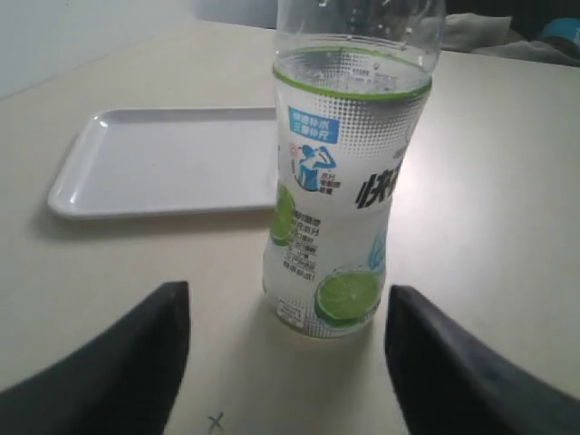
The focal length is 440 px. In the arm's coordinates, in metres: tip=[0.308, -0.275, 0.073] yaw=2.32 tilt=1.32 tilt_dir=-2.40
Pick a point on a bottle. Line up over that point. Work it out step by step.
Bottle: at (344, 181)
Going straight down, the gripper lands: below the image
Offset right in the image ≈ 0.021 m
Offset up in the image ≈ 0.074 m
Image right, in the arm's axes = (cos(yaw), sin(yaw)) = (cos(2.32), sin(2.32)) = (-0.681, 0.732)
Image up, in the arm's axes = (-sin(yaw), cos(yaw)) = (-0.732, -0.681)
Move = offset right * image right + offset up * image up = 0.021 * (-0.681, 0.732) + 0.074 * (-0.732, -0.681) = (-0.068, -0.035) m
Target = tip + move = (0.308, -0.275) + (-0.068, -0.035) = (0.240, -0.310) m
Distance to move = sqrt((-0.068)^2 + (-0.035)^2) = 0.076 m
Lined up already (within 0.02 m)? 0.076 >= 0.02, so no
